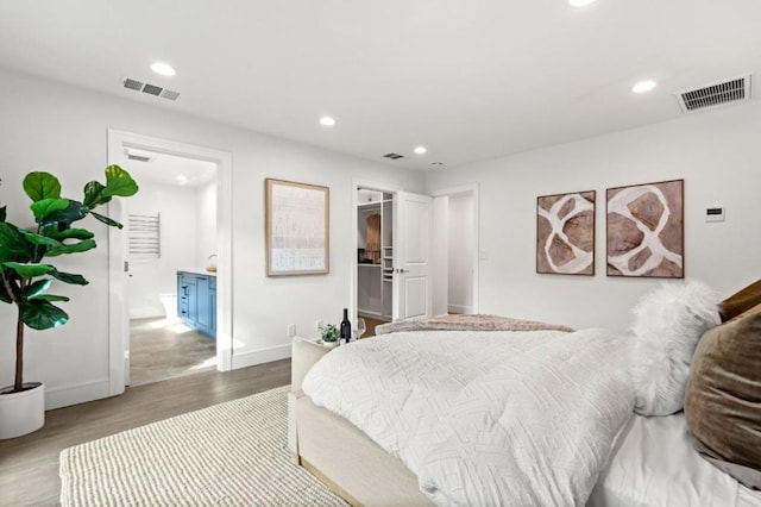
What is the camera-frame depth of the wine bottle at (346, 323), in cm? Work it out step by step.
Edge pixels: (345, 308), (345, 343)
Real span parallel to the image plane ≈ 27.1 cm
Span in the image = 343 - 308 = 35 px
Focal length ≈ 360 px
Depth = focal length × real span / span in the image = 360 × 27.1 / 35 = 278.7 cm
